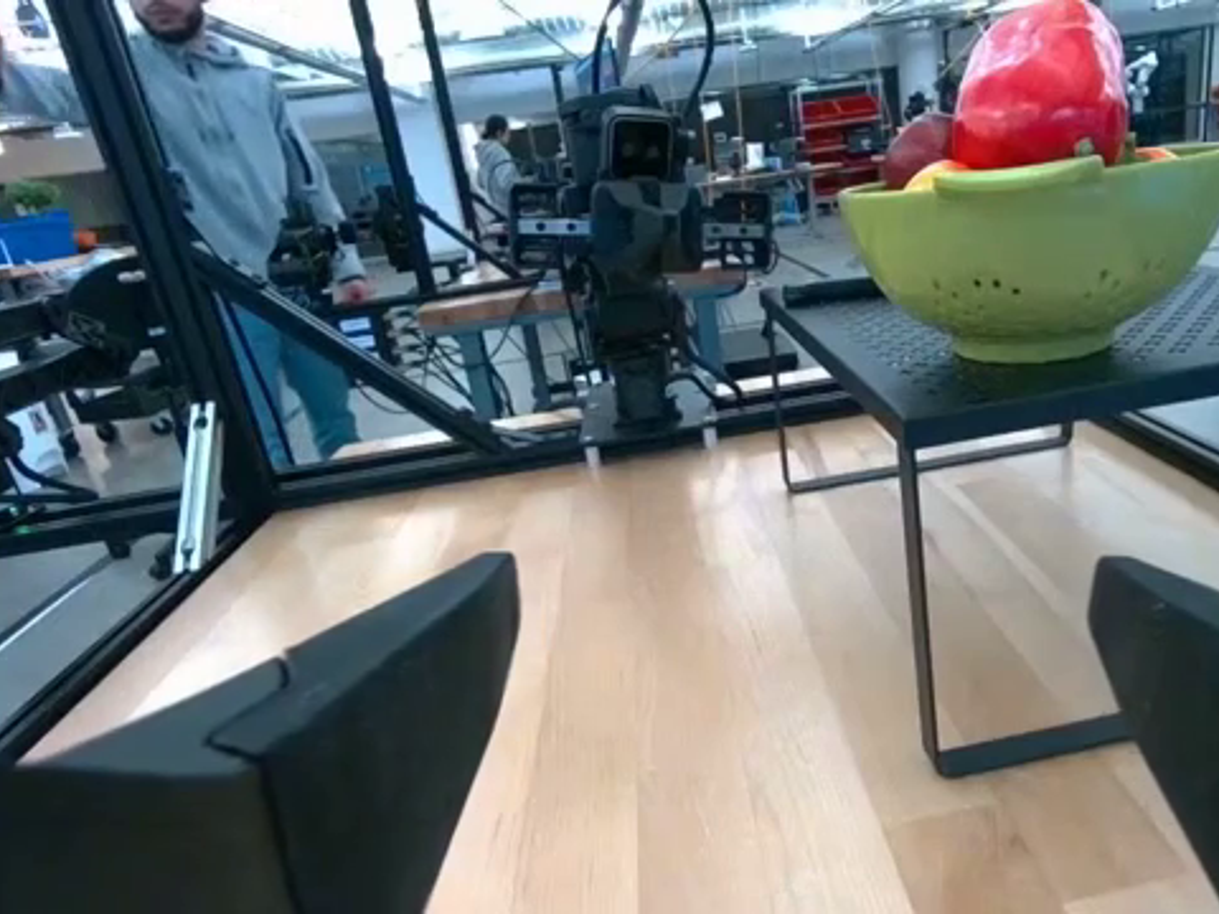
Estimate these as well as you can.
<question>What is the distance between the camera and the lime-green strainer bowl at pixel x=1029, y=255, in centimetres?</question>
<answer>27.3</answer>
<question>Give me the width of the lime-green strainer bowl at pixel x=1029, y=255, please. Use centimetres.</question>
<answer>11.6</answer>
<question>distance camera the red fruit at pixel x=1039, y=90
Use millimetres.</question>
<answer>269</answer>
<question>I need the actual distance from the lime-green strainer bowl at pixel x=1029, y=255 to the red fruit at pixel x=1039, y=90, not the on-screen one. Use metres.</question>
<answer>0.053</answer>
